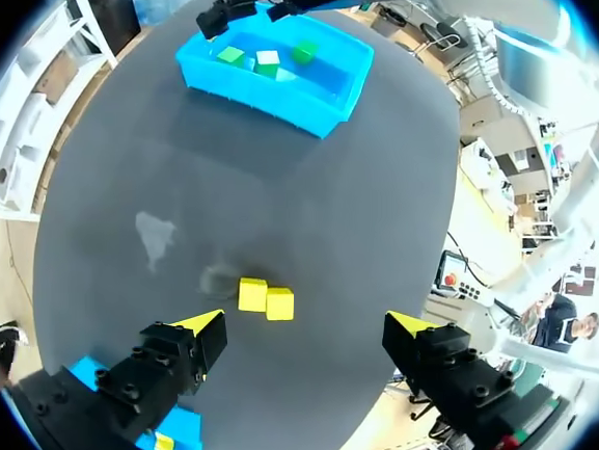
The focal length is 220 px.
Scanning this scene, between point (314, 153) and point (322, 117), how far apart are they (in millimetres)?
56

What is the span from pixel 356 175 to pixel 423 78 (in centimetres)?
34.7

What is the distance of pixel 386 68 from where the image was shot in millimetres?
335

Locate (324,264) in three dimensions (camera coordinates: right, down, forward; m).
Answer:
(0.032, 0.051, 0.279)

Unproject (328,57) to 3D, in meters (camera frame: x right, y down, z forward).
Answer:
(0.046, -0.276, 0.280)

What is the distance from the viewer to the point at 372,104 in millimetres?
315

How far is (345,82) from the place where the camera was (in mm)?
298

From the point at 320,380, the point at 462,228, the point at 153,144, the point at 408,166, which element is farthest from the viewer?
the point at 462,228

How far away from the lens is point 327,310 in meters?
0.277

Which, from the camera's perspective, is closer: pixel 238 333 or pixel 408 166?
pixel 238 333

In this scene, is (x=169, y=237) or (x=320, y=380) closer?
(x=169, y=237)

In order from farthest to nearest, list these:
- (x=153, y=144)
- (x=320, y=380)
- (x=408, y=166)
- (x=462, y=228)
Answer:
(x=462, y=228) → (x=408, y=166) → (x=320, y=380) → (x=153, y=144)

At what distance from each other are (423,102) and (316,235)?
36.8cm

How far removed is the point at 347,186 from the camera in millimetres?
292

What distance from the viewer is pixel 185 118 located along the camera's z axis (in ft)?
0.791

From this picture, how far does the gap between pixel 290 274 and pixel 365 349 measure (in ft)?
0.580

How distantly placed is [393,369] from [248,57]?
580 mm

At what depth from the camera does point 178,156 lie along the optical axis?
238 millimetres

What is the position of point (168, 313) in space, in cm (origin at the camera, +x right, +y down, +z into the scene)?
(-16.6, 10.9, 22.4)

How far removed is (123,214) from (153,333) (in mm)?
228

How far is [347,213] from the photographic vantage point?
0.953 ft

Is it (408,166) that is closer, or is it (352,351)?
(352,351)

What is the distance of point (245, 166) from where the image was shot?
25.9 cm
